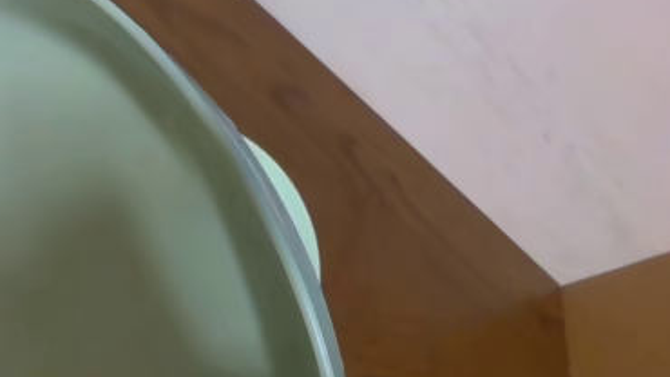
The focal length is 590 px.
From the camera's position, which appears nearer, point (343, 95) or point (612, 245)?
point (343, 95)

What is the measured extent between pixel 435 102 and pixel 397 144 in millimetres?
66

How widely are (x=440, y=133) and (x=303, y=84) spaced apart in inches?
7.57

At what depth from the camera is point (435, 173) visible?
74.7cm

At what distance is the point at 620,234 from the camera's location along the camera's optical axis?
31.45 inches

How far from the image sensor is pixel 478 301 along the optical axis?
687 millimetres

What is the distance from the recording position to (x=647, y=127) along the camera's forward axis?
2.196ft

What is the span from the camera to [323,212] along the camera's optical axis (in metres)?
0.544

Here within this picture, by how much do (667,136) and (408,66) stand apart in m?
0.308

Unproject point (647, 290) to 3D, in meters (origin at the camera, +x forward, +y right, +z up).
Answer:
(0.789, 0.423, -0.139)

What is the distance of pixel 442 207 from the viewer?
72.0cm

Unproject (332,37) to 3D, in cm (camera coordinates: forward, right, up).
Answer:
(63.3, -0.3, 15.9)

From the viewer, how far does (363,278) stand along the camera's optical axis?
548mm

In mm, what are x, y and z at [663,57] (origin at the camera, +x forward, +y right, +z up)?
(606, 334, 133)

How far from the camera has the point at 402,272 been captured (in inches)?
23.57

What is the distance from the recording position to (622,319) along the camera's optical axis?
79.0cm

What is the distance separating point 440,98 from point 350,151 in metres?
0.132

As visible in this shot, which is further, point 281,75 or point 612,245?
point 612,245

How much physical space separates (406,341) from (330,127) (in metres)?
0.228

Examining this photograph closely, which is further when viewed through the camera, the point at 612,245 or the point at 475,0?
the point at 612,245

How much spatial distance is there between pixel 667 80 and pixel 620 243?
270mm
